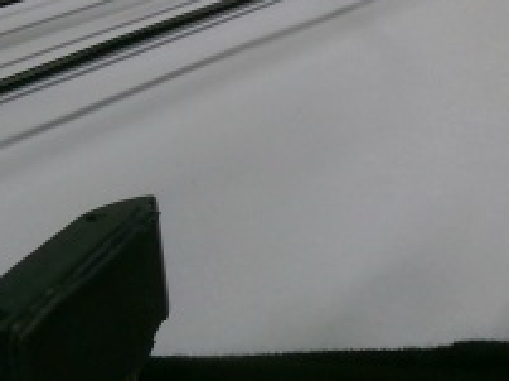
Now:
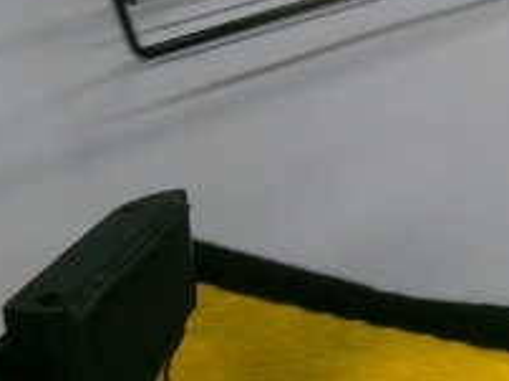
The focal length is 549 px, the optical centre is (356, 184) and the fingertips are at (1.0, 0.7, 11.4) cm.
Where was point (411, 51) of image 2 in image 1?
[240, 80]
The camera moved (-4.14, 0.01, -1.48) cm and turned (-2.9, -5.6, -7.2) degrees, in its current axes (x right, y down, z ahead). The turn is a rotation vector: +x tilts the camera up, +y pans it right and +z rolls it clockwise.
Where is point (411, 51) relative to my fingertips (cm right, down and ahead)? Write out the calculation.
In image 1: (240, 80)
Lens distortion: small
Without the rotation = (240, 80) rotated by (2.9, 5.6, 7.2) degrees = (310, 42)
Shift in x = 310 - 411 = -101 px
Pixels from centre = 310 - 356 = -46 px
Depth = (focal length * move right - pixels from centre * move ahead) / shift = (549 * (-4.14) - (-46) * (-1.48)) / (-101) = (-2272.86 - 68.08) / (-101) = -2340.94 / (-101) = 23.2 cm
Right of the camera = (x - centre x) * depth / focal length = (411 - 356) * 23.2 / 549 = 2.3 cm
Down from the camera = (y - centre y) * depth / focal length = (51 - 184) * 23.2 / 549 = -5.6 cm
From the fingertips = (right, down, depth) - fingertips = (2.3, -5.6, 23.2) - (1.0, 0.7, 11.4) = (1.3, -6.3, 11.8) cm
Between the fingers? no
